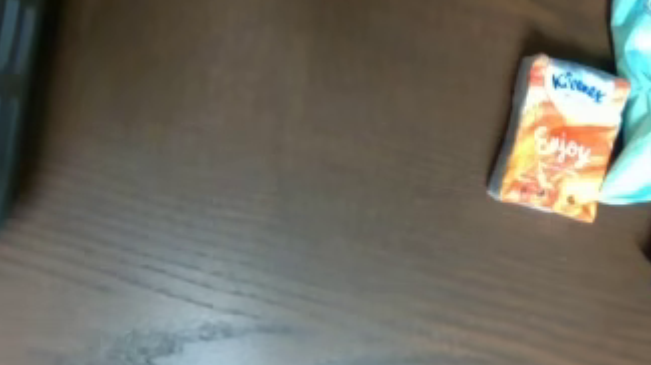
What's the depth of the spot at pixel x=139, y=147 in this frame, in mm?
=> 329 millimeters
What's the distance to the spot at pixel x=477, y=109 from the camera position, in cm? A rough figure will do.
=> 33 centimeters
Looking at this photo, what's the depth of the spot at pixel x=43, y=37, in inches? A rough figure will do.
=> 13 inches
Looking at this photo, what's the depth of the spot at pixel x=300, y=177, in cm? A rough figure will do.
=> 33 centimeters
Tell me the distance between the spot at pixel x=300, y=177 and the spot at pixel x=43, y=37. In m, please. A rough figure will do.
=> 0.13 meters
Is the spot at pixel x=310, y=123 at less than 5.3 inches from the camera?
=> No
